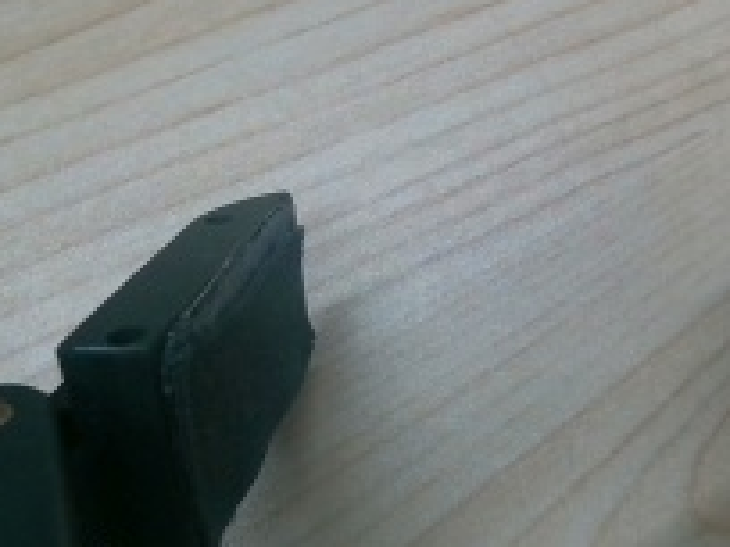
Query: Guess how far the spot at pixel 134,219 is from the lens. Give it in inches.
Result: 4.9 inches
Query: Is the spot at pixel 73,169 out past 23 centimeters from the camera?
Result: no
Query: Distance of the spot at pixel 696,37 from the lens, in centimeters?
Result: 12.1 centimeters
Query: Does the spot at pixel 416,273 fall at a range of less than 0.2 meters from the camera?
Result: yes
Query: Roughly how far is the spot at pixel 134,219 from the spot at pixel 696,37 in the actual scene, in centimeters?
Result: 9.4 centimeters
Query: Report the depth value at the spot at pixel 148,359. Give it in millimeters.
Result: 68 millimeters
